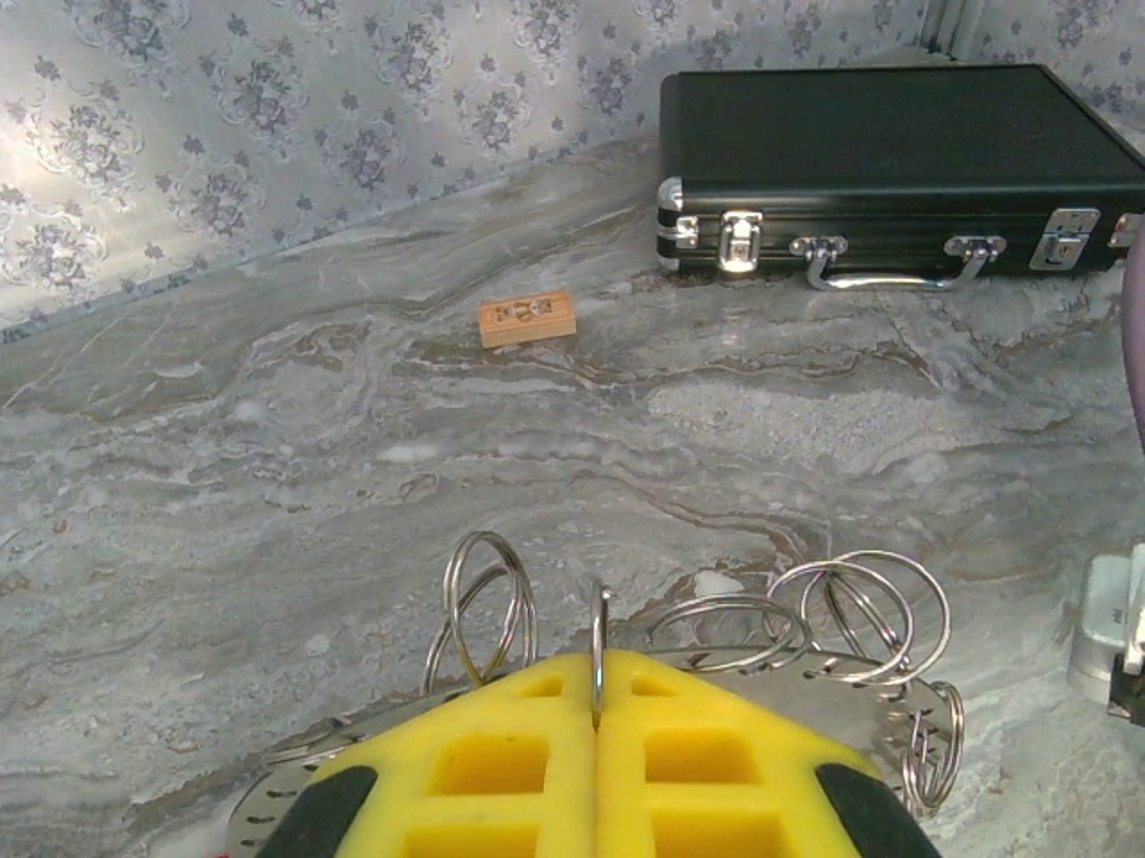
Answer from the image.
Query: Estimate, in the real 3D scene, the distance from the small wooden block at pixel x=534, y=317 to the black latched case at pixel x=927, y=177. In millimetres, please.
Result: 255 mm
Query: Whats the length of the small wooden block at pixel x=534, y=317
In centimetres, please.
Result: 5.8 cm
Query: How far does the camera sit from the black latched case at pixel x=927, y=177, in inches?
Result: 16.7 in
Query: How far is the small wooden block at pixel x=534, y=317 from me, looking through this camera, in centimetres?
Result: 43.9 cm
